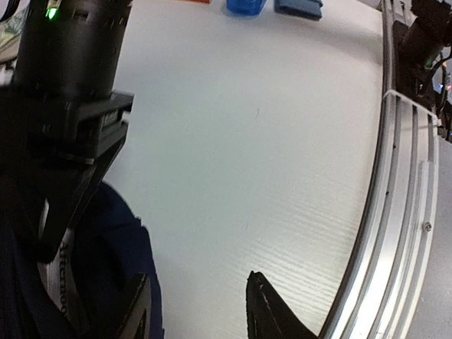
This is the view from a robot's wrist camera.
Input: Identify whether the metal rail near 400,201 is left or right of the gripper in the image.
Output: right
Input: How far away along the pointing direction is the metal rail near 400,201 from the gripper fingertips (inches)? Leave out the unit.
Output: 4.6
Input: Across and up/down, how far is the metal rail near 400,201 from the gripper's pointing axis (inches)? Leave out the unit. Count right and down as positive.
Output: 8.4, 2.3
